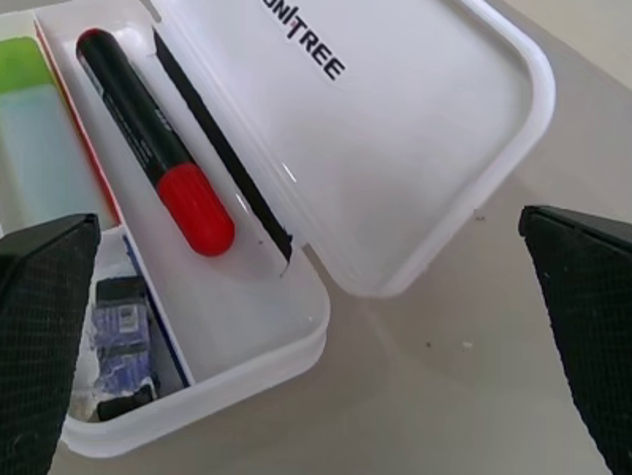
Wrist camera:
Question: How much distance separates the camera from the green marker at pixel (x=35, y=129) (m)? Leave out the unit.
Answer: 0.246

Question: Camera-to-spot at (x=384, y=130) range (m)? Leave out the unit.
Answer: 0.205

Question: Can you tell if the red marker at pixel (x=152, y=138) is closer to the camera than the spot at (x=491, y=121)? Reply YES or NO.
Answer: NO

